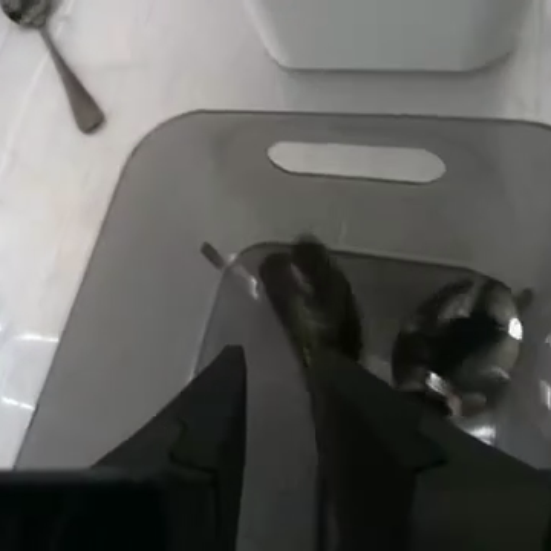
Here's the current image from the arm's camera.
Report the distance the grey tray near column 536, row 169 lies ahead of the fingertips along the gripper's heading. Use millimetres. 43 millimetres.
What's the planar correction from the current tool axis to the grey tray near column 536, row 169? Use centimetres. Right by 7.4 centimetres, then up by 3.8 centimetres.
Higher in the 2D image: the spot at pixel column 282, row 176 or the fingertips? The spot at pixel column 282, row 176.
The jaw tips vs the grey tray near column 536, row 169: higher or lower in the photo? Lower.
